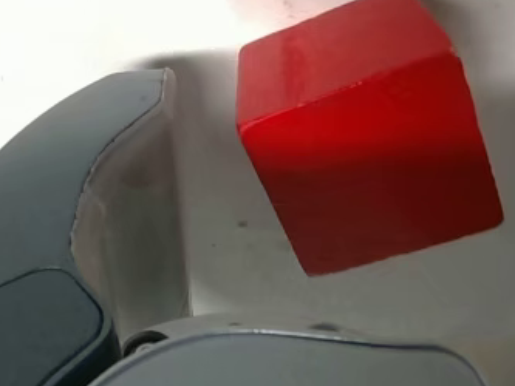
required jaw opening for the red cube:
3.8 cm
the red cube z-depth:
10.6 cm
